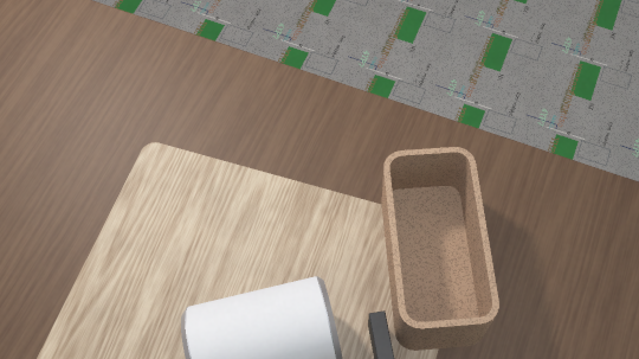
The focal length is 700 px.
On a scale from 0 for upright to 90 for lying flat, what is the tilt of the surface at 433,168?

0°

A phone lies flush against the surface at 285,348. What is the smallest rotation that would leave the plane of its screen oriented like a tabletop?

35°

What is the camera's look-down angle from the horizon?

62°

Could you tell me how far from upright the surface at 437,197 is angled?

90°

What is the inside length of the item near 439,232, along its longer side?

5.6 inches

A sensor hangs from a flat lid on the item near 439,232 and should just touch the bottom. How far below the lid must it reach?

2.3 inches

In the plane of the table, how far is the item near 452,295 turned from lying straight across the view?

87°

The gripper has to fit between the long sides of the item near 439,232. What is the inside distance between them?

2.6 inches

